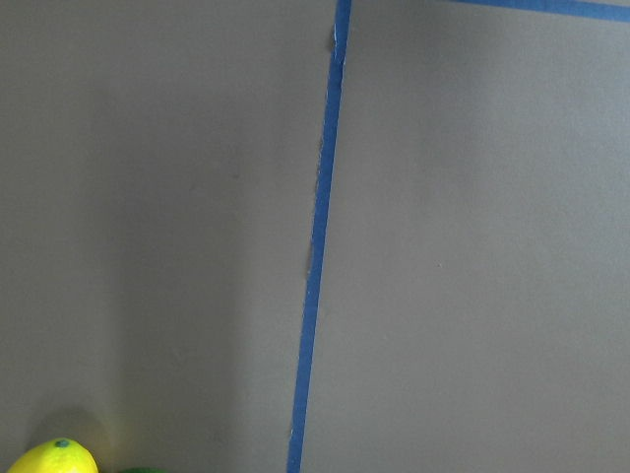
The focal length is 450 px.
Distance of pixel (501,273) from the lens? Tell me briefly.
The depth of pixel (501,273) is 12.9 inches.
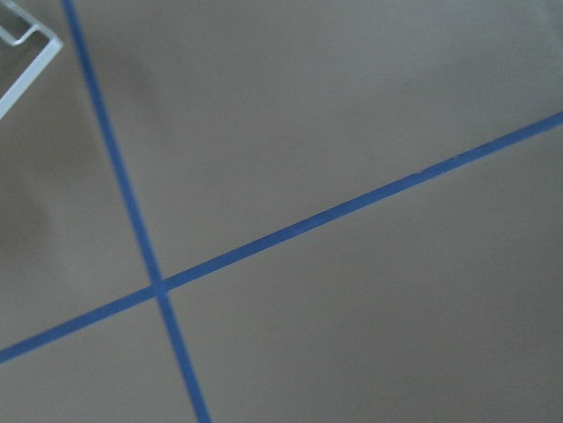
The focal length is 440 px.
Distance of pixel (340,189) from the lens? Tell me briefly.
The depth of pixel (340,189) is 14.4 inches.
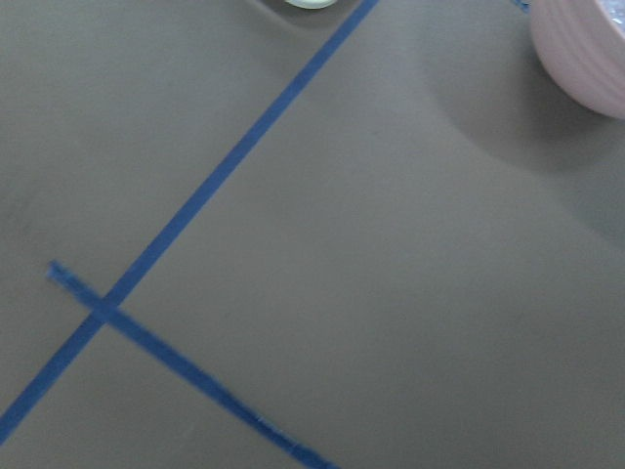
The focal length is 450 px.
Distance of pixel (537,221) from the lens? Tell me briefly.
The depth of pixel (537,221) is 13.9 inches.
